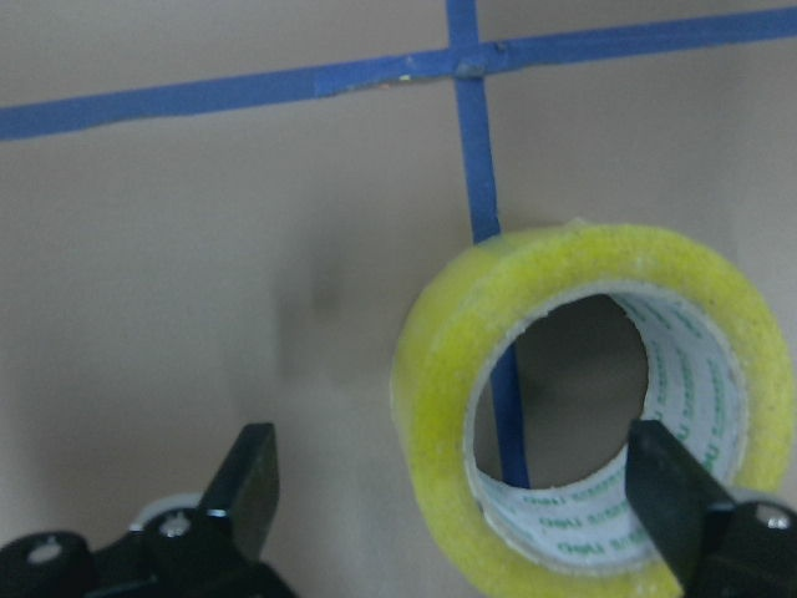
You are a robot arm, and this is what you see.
Q: Does reaching the tape at (720, 383) mean moving the hand left or right? Use a full sentence.
A: Relative to the gripper, the tape at (720, 383) is on the right.
Q: What vertical offset, in the gripper frame, lies between the tape at (720, 383) and the gripper's approach axis? Use a full sentence.
A: In the gripper frame, the vertical correction needed to align with the tape at (720, 383) is 12 millimetres up.
